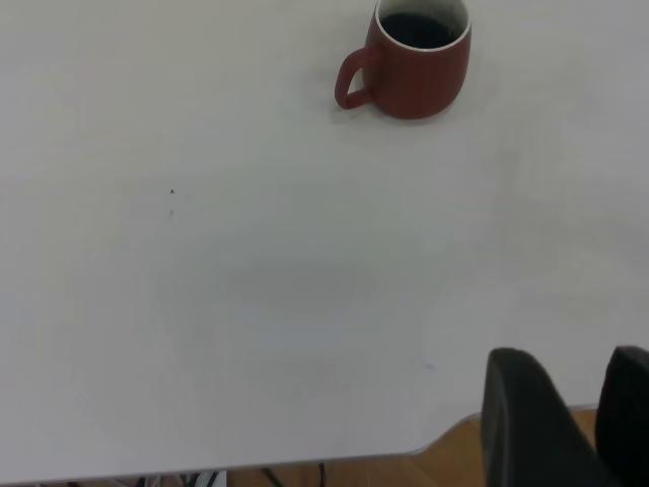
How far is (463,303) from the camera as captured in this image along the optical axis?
502 millimetres

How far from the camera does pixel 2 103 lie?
1.938 feet

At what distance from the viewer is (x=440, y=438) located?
45.5 centimetres

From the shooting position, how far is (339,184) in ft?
1.81

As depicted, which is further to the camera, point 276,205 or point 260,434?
point 276,205

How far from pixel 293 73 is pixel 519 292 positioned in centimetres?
29.8

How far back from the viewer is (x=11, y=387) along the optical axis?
0.47 meters

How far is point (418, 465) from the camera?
450mm

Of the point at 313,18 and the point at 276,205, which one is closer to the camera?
the point at 276,205

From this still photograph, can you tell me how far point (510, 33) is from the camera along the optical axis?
62.7cm

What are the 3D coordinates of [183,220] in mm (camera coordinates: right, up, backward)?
(-128, 26, -536)

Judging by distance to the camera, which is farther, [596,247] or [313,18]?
[313,18]

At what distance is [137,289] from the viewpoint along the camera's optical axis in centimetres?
50.8

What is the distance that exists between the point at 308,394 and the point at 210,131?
262 millimetres

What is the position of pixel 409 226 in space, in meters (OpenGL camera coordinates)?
(0.067, 0.021, -0.533)

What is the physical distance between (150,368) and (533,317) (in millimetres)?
303

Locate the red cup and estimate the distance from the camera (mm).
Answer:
(417, 67), 510 mm

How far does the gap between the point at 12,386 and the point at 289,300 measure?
218mm
